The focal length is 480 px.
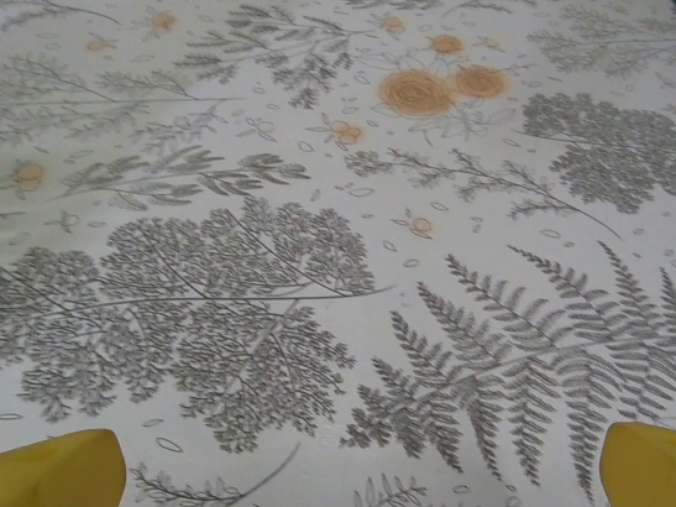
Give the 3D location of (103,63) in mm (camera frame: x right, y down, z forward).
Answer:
(-127, -102, 267)

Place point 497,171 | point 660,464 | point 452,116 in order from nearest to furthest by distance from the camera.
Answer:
1. point 660,464
2. point 497,171
3. point 452,116

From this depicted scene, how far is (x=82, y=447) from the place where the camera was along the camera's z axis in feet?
0.275

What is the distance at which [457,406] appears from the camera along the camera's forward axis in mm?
167

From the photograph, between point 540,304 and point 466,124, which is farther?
point 466,124

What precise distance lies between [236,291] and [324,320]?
0.036m

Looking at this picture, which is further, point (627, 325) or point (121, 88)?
point (121, 88)

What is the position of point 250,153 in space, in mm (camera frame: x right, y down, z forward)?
(-42, -47, 233)

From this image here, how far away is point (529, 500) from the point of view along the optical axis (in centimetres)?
15.0

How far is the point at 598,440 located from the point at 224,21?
0.963 ft

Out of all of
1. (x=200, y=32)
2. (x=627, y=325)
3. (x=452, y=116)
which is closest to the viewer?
(x=627, y=325)

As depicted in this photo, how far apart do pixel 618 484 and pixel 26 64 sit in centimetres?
31.4

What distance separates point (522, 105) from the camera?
26.8 cm

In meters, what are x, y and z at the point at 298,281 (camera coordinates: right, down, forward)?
(-0.016, 0.011, 0.193)

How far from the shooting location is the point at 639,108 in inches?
10.77

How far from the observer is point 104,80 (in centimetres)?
25.8

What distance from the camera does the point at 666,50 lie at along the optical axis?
312 mm

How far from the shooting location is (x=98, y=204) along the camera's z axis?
0.690 feet

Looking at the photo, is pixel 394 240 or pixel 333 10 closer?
pixel 394 240

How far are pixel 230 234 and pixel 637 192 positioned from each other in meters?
0.198

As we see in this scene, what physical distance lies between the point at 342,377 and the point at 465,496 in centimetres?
5.5

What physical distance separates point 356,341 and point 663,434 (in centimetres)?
11.1

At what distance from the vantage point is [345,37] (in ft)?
0.968
